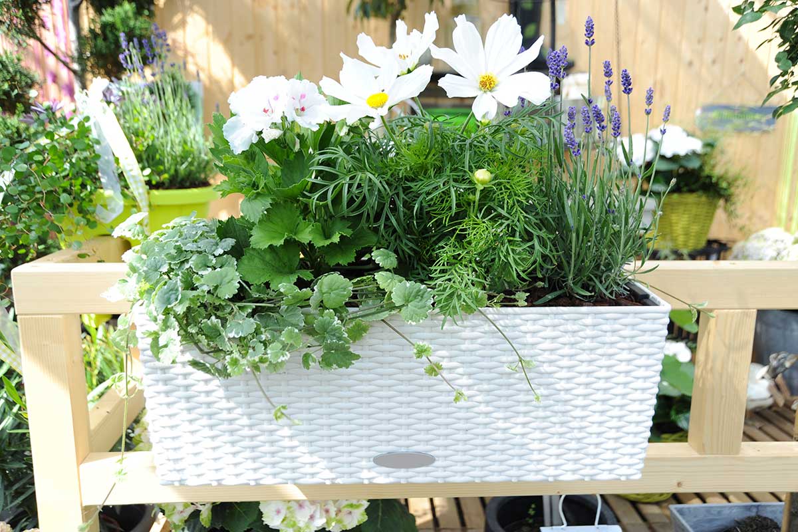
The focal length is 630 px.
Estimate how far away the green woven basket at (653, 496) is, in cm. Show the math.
Edge pixels: (685, 431), (638, 503)
Physical size ≈ 23.7 cm
Size in the image = √((685 − 638)² + (503 − 431)²) = 86 px
Distance from the camera = focal length × physical size ÷ size in the image = 630 × 23.7 ÷ 86 = 173.6 cm
